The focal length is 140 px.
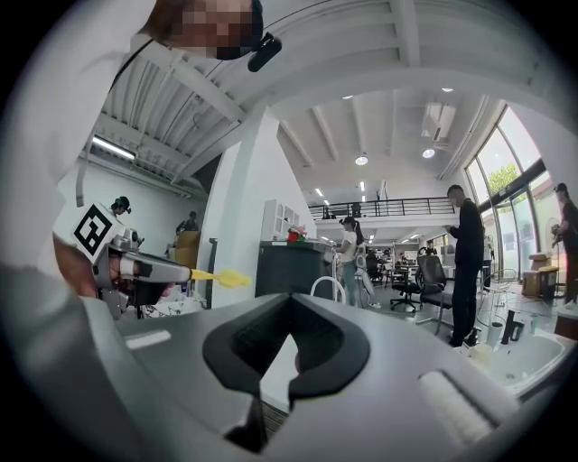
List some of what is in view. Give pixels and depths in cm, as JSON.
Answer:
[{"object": "brush", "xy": [221, 279], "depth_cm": 21.0}]

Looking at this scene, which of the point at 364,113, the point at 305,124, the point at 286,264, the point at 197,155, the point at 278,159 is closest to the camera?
the point at 286,264

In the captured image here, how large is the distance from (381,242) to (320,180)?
3.900 meters

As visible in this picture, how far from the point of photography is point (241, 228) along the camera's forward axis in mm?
884

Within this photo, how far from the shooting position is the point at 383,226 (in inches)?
194.16

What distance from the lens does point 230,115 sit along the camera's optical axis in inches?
50.11

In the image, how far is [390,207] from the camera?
16.086 feet

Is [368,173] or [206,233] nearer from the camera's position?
[206,233]

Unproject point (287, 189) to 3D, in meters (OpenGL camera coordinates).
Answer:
(-0.104, 0.861, -2.963)

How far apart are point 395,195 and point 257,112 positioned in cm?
591.6

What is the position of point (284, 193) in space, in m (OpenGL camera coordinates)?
(-0.175, 0.719, -2.813)

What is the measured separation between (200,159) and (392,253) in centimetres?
657.5

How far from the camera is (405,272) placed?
198.1 cm

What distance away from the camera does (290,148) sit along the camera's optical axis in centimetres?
526.3

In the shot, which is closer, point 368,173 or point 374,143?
point 374,143

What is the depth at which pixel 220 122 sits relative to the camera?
152.5 centimetres

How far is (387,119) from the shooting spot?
3.153m

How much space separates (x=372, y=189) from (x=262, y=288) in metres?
6.217
